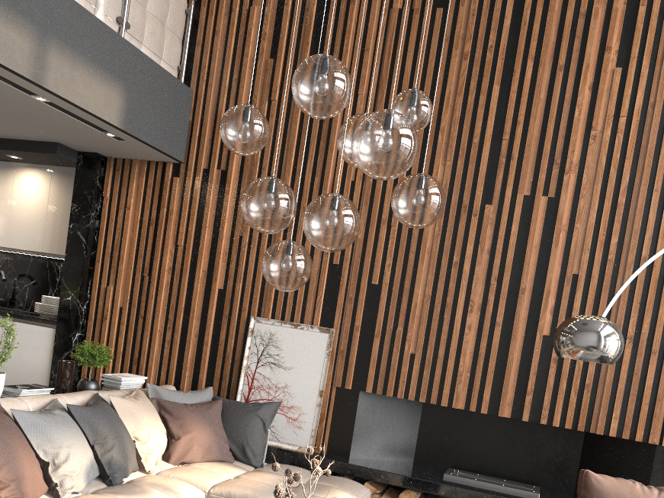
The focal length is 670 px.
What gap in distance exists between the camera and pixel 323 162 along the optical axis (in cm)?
549

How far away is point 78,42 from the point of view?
4561 millimetres

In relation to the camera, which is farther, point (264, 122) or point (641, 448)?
point (641, 448)

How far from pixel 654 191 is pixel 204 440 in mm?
3540

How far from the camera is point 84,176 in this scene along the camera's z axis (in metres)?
6.00

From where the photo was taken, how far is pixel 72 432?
3.53 metres

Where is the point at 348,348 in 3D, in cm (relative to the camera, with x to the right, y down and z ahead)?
(13, 77, 520)

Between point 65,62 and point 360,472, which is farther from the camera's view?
point 360,472

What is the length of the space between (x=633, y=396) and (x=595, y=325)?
5.94 feet

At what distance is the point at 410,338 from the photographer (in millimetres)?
5033

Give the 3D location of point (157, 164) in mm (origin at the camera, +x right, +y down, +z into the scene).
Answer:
(-1505, -712, 5960)

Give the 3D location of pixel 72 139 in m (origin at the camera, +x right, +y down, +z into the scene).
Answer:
(-2.11, -0.87, 5.65)

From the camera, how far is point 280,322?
211 inches

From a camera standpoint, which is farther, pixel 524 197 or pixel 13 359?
pixel 13 359

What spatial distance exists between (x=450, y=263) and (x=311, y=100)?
2809 mm

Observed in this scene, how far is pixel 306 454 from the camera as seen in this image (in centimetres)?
499

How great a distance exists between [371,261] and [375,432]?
136cm

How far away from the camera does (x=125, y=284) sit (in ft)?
19.3

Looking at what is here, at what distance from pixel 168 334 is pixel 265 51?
2456 mm

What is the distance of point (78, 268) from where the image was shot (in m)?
5.89

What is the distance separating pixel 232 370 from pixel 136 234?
149 cm

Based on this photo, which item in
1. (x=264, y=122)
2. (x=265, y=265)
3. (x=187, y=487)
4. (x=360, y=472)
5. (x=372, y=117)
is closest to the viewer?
(x=372, y=117)

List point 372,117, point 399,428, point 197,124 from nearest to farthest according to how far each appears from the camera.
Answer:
1. point 372,117
2. point 399,428
3. point 197,124
